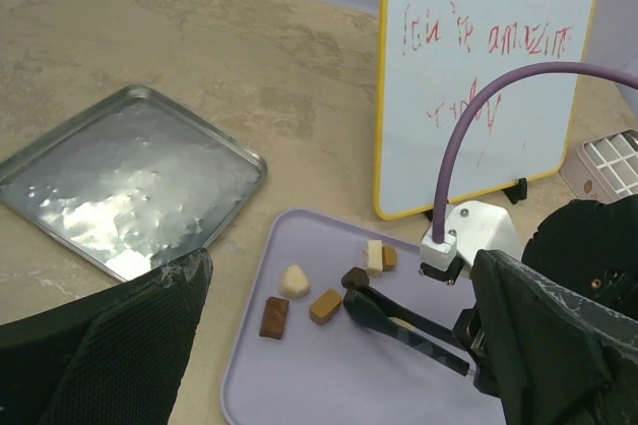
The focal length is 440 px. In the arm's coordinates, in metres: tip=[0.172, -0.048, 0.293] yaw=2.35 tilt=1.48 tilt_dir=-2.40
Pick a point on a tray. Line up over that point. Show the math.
Tray: at (132, 183)
Going straight down, the gripper lands at: (245, 407)
Offset right in the picture: about -0.143 m
Offset up in the picture: about 0.190 m
Picture right, in the arm's axes = (cos(yaw), sin(yaw)) = (cos(2.35), sin(2.35)) = (-0.703, 0.711)
Picture up, in the arm's axes = (-sin(yaw), cos(yaw)) = (-0.711, -0.703)
Move = offset right * picture right + offset up * picture up = -0.143 * (-0.703, 0.711) + 0.190 * (-0.711, -0.703) = (-0.035, -0.235) m
Goal = tip + move = (0.172, -0.048) + (-0.035, -0.235) = (0.137, -0.283) m
Length of the move = sqrt((-0.035)^2 + (-0.235)^2) = 0.238 m
Lined up before moving (within 0.02 m)? 0.238 >= 0.02, so no
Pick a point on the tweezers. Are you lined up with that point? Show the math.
Tweezers: at (369, 307)
Going straight down, the gripper lands at: (245, 407)
Offset right in the picture: about 0.094 m
Offset up in the picture: about 0.084 m
Picture right, in the arm's axes = (cos(yaw), sin(yaw)) = (cos(2.35), sin(2.35)) = (-0.703, 0.711)
Picture up, in the arm's axes = (-sin(yaw), cos(yaw)) = (-0.711, -0.703)
Move = offset right * picture right + offset up * picture up = 0.094 * (-0.703, 0.711) + 0.084 * (-0.711, -0.703) = (-0.126, 0.008) m
Goal = tip + move = (0.172, -0.048) + (-0.126, 0.008) = (0.046, -0.040) m
Length of the move = sqrt((-0.126)^2 + 0.008^2) = 0.126 m
Lined up (within 0.02 m)? 0.126 >= 0.02, so no
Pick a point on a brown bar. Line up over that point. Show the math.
Brown bar: at (273, 322)
Going straight down, the gripper lands at: (245, 407)
Offset right in the picture: about 0.012 m
Offset up in the picture: about 0.068 m
Picture right, in the arm's axes = (cos(yaw), sin(yaw)) = (cos(2.35), sin(2.35)) = (-0.703, 0.711)
Picture up, in the arm's axes = (-sin(yaw), cos(yaw)) = (-0.711, -0.703)
Move = offset right * picture right + offset up * picture up = 0.012 * (-0.703, 0.711) + 0.068 * (-0.711, -0.703) = (-0.057, -0.039) m
Goal = tip + move = (0.172, -0.048) + (-0.057, -0.039) = (0.115, -0.087) m
Length of the move = sqrt((-0.057)^2 + (-0.039)^2) = 0.069 m
Lined up before moving (within 0.02 m)? 0.069 >= 0.02, so no
